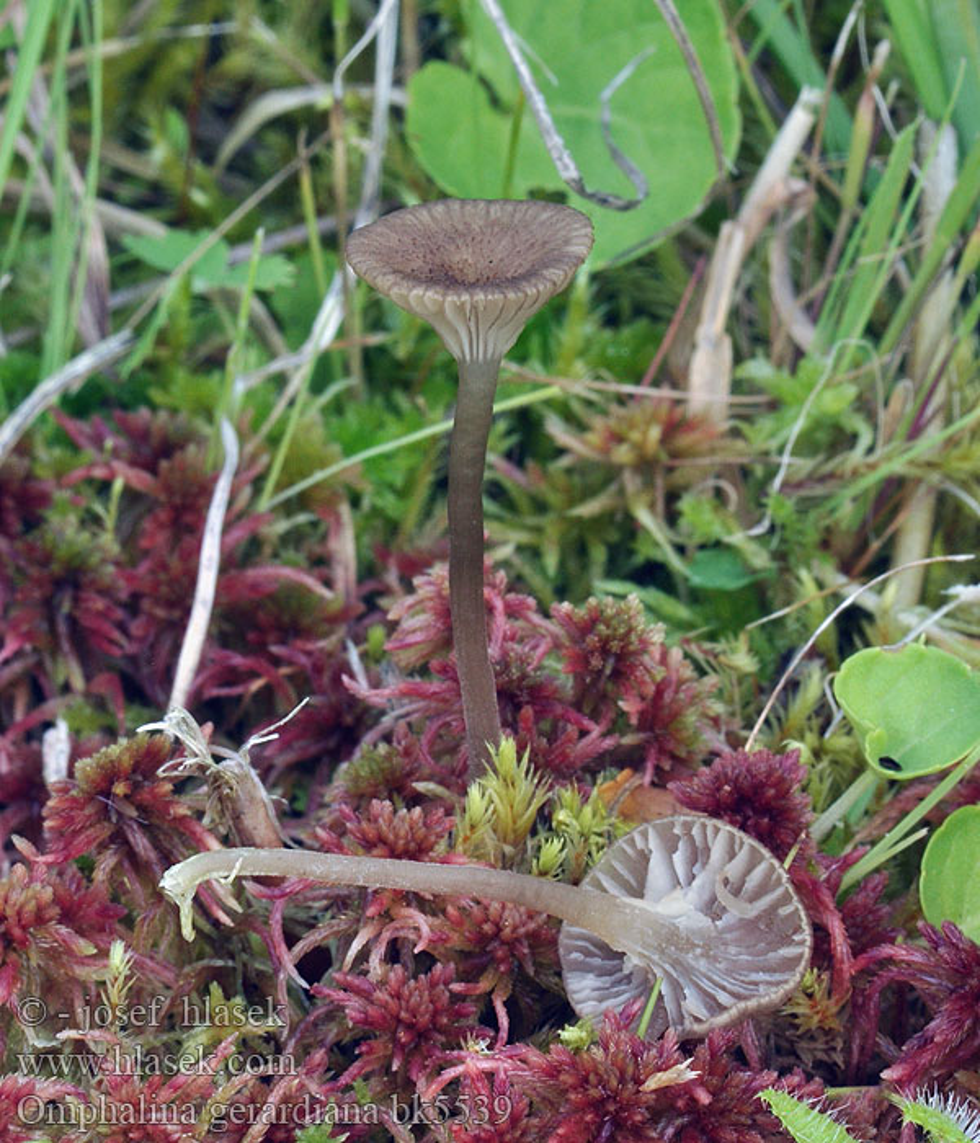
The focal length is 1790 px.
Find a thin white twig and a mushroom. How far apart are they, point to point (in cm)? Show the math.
Thin white twig: at (208, 567), depth ≈ 14.5 cm
Mushroom: at (611, 918), depth ≈ 12.0 cm
Offset across the image ≈ 3.9 cm
Depth offset = 14.5 - 12.0 = 2.5 cm
Straight-line distance = √(offset across the image² + depth offset²) = √(3.9² + 2.5²) = 4.6 cm
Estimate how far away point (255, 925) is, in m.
0.13
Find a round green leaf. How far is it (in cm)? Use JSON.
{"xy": [469, 136], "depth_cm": 16.6}
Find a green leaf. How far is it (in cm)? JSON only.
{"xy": [208, 262], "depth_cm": 16.7}
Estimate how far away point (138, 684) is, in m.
0.15
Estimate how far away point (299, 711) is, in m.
0.14
